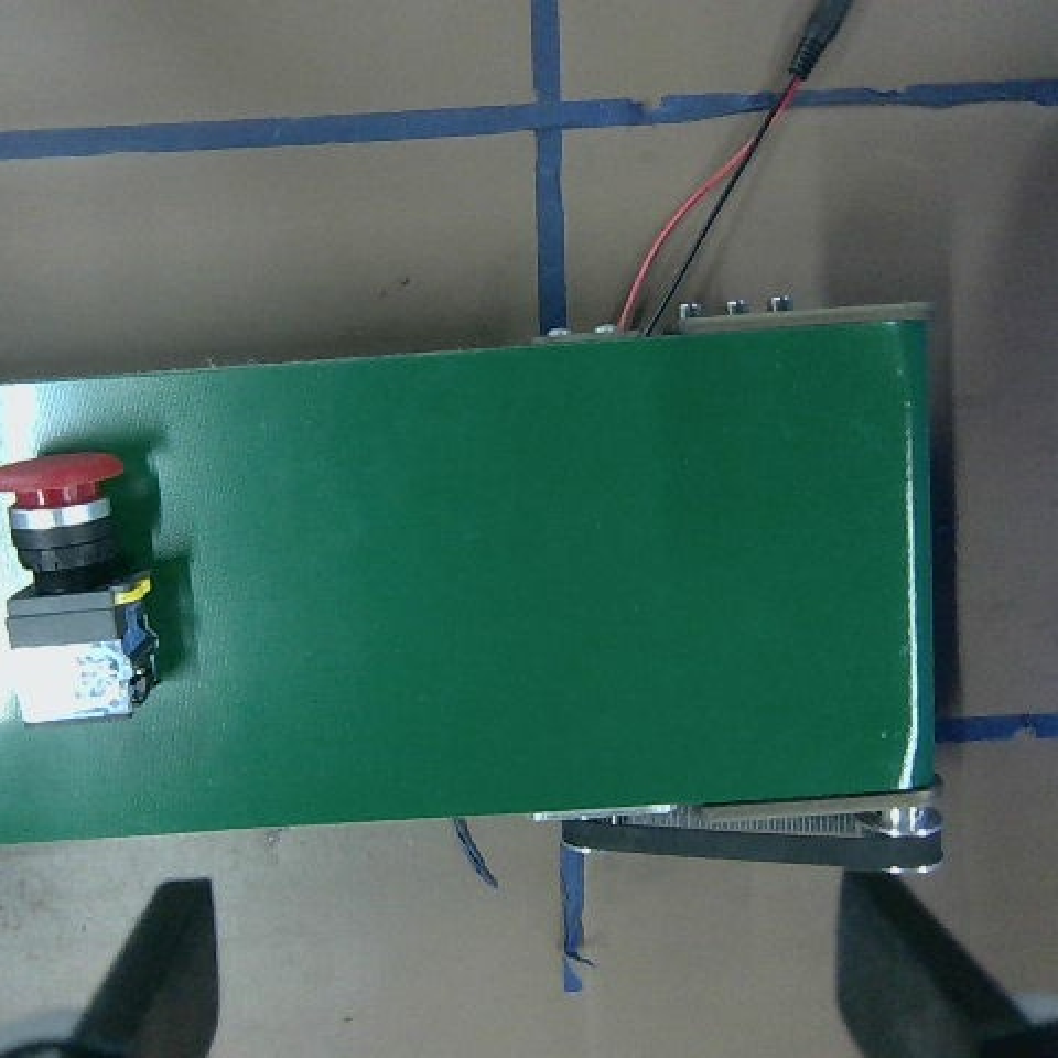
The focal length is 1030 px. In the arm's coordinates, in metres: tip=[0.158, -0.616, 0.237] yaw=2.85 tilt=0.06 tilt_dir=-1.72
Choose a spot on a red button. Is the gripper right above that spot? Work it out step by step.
Red button: at (51, 479)
Going straight down, the gripper lands at: (488, 680)
Offset right in the image ≈ -0.130 m
Offset up in the image ≈ 0.067 m
Image right, in the arm's axes = (cos(yaw), sin(yaw)) = (cos(2.85), sin(2.85)) = (-0.958, 0.287)
Image up, in the arm's axes = (-sin(yaw), cos(yaw)) = (-0.287, -0.958)
Move = offset right × image right + offset up × image up = -0.130 × (-0.958, 0.287) + 0.067 × (-0.287, -0.958) = (0.105, -0.101) m
New position = tip + move = (0.158, -0.616) + (0.105, -0.101) = (0.263, -0.717) m
Distance to move = √(0.105² + (-0.101)²) = 0.146 m
Lined up (within 0.02 m)? 0.146 ≥ 0.02, so no
